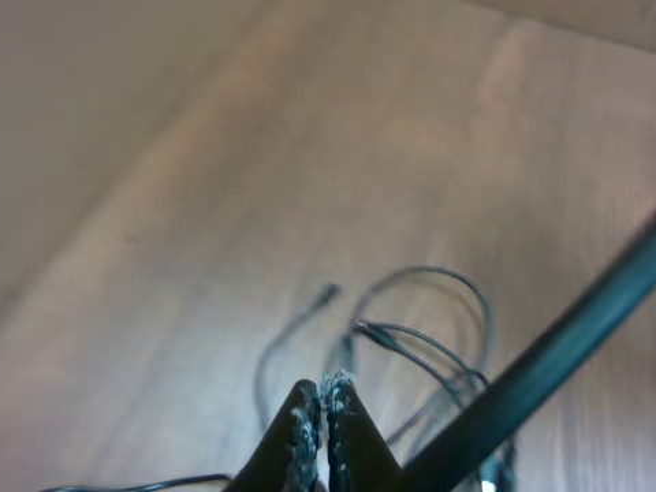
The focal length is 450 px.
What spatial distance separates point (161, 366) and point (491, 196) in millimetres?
420

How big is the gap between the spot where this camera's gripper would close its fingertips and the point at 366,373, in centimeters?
34.7

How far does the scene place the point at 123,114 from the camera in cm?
50.9

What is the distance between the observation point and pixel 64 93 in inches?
16.69

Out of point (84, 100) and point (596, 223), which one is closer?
point (84, 100)

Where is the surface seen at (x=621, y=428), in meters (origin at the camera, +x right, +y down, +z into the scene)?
(0.277, 0.172, 0.414)

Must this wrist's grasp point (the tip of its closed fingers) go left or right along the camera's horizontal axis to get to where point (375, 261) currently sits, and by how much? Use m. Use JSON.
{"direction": "right", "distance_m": 0.053}

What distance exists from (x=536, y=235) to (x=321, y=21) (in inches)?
18.64

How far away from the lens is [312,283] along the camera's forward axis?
474 mm

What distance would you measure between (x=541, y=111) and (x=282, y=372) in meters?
0.514

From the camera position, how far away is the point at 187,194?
524 mm

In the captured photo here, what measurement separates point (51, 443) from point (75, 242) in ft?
0.673

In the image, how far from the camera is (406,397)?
0.419 m

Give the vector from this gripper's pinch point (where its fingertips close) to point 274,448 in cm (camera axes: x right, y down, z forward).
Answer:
(-0.7, -0.4, -3.0)

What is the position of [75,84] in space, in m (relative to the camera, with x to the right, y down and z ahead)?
(-0.247, -0.159, 0.432)

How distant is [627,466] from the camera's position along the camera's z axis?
398 mm

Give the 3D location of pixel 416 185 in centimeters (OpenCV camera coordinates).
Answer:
(10.9, -7.5, 55.0)

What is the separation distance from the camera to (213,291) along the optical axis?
0.463 meters

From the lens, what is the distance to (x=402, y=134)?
59.3 centimetres

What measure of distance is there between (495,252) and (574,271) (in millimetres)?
91

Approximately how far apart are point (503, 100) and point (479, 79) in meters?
0.051

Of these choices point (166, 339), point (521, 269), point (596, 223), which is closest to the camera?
point (166, 339)

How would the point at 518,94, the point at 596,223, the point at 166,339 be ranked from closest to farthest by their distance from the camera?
the point at 166,339 < the point at 596,223 < the point at 518,94

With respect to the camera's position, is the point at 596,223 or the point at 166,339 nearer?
the point at 166,339

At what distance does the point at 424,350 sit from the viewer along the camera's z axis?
1.453ft

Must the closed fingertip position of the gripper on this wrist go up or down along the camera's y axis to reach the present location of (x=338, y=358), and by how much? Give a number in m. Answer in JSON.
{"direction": "down", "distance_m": 0.076}

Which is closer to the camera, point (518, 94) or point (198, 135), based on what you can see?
point (198, 135)
